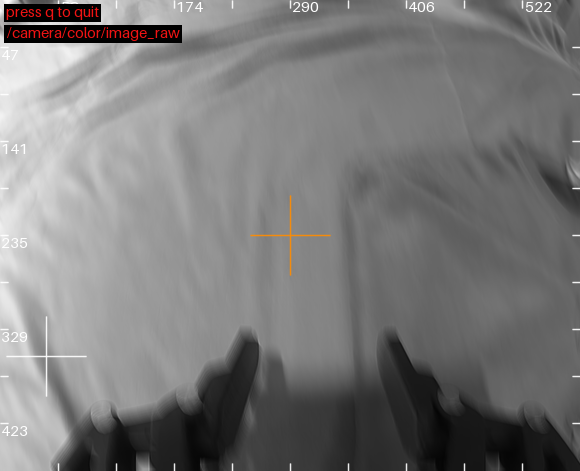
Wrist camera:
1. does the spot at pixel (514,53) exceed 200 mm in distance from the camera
Yes
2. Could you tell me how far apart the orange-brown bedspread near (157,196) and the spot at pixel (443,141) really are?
Straight line: 212 mm.
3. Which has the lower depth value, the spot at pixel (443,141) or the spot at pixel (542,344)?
The nearer one is the spot at pixel (542,344).
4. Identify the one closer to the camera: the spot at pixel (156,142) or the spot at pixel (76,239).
It looks like the spot at pixel (76,239) is nearer.
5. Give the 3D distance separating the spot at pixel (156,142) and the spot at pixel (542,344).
approx 296 mm
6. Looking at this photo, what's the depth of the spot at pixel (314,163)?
Estimated at 194 mm.
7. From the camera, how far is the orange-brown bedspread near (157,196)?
Approximately 182 mm.
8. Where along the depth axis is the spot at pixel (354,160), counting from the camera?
195 mm or so.
